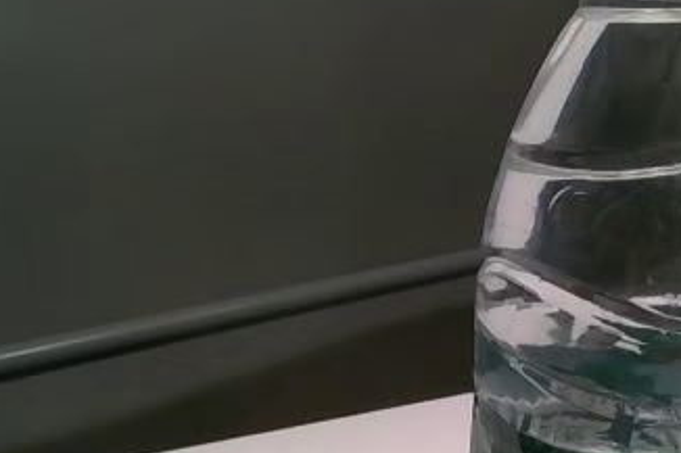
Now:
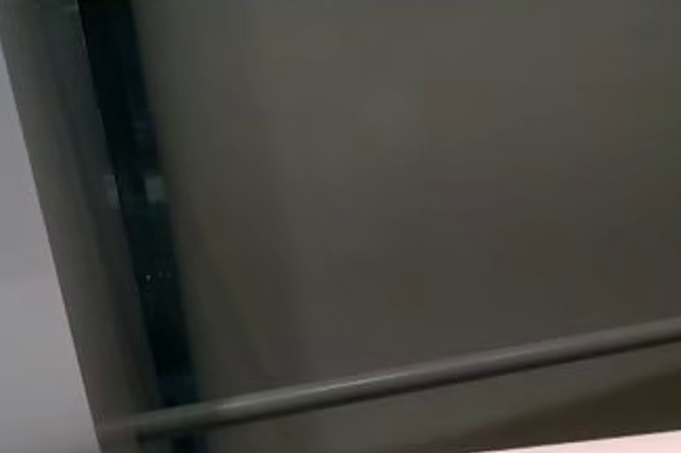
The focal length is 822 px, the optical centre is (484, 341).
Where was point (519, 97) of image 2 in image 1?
[169, 9]
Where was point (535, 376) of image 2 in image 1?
[214, 343]
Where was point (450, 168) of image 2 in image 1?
[82, 92]
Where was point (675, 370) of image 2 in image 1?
[374, 328]
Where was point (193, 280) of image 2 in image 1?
out of view
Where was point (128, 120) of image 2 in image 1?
out of view
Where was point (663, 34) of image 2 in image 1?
out of view
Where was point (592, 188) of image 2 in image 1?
[267, 125]
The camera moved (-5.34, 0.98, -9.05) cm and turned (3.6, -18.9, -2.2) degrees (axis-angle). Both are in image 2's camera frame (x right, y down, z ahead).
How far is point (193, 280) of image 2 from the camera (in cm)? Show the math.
Match in image 1: out of view, so can't triangulate
Depth ≈ 84.4 cm
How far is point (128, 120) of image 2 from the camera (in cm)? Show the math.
Match in image 1: out of view, so can't triangulate
Depth ≈ 78.0 cm
